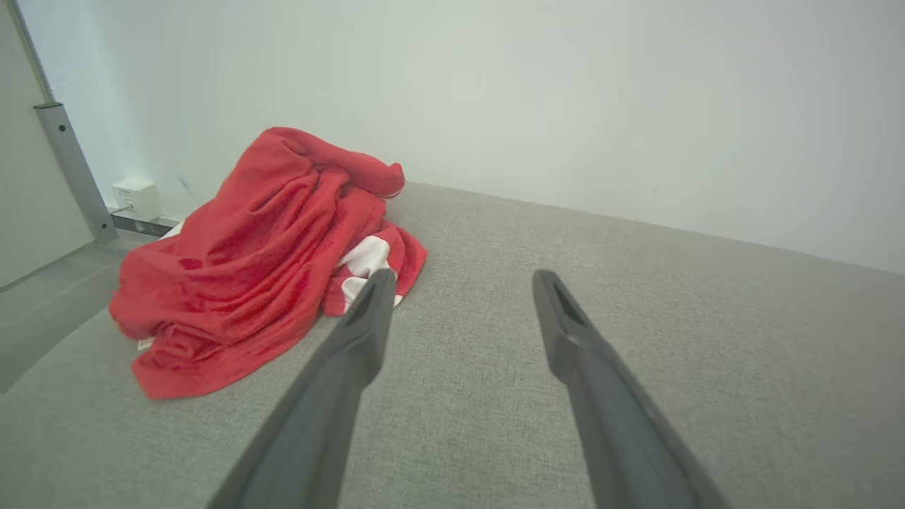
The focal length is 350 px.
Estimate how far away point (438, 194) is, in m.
0.470
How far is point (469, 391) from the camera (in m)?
0.221
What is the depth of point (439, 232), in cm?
37.5
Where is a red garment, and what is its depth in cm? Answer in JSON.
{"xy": [228, 285], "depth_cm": 23.1}
